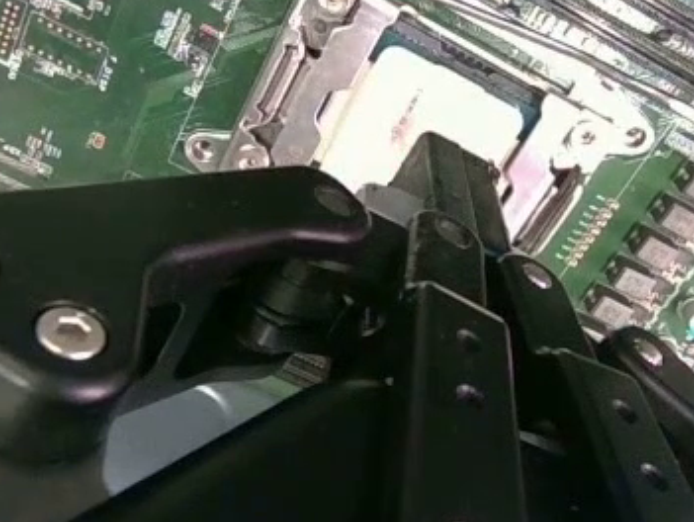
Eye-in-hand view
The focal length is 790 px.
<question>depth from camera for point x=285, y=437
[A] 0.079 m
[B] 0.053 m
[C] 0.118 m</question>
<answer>A</answer>
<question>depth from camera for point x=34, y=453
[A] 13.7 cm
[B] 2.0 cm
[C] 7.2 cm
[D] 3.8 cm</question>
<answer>C</answer>
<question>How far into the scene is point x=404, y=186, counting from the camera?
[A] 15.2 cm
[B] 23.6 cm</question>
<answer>A</answer>
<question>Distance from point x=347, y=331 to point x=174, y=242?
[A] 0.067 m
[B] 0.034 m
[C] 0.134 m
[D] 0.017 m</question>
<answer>B</answer>
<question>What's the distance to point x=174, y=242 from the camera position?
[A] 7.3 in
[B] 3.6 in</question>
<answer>B</answer>
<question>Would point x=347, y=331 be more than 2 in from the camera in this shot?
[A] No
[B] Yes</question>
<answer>B</answer>
